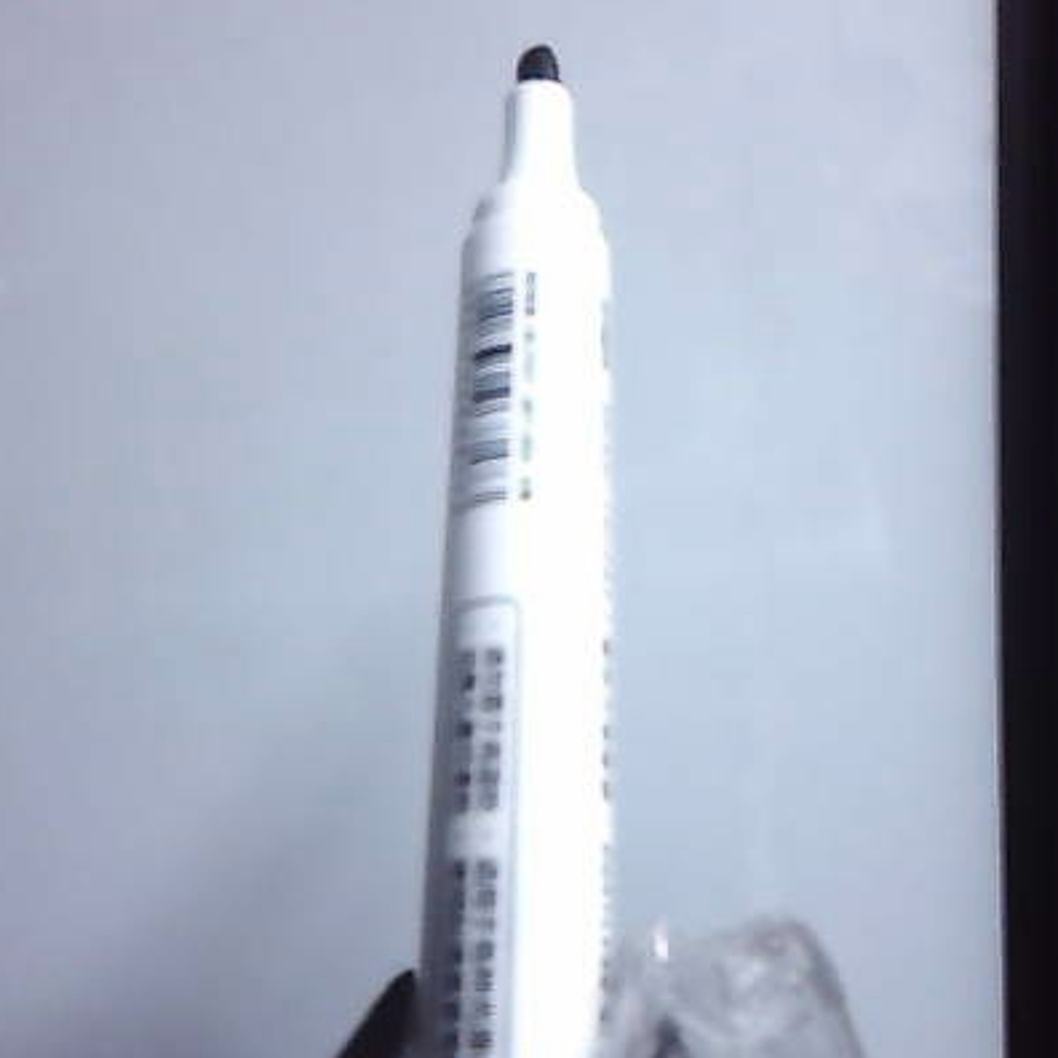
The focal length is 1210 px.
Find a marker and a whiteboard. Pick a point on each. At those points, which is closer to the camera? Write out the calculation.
Marker: at (522, 824), depth ≈ 9.3 cm
Whiteboard: at (124, 220), depth ≈ 41.6 cm
Comparison: 9.3 < 41.6
Closer to the camera: marker
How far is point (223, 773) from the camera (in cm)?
47.0
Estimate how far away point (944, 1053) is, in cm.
47.0
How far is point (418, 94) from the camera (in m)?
0.394
